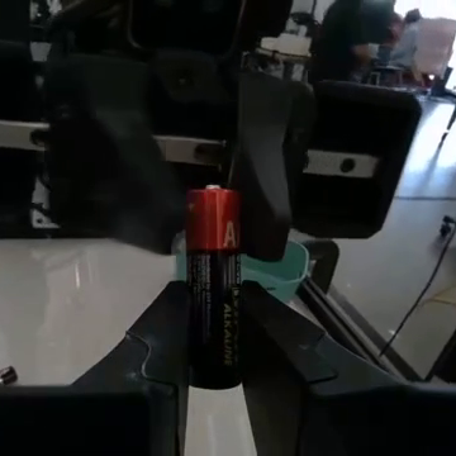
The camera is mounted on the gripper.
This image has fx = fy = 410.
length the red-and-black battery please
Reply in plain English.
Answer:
Roughly 46 millimetres at its longest.
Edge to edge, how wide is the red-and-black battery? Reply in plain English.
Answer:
About 11 millimetres, judging by the image.
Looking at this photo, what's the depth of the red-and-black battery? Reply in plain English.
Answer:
91 millimetres from the camera.
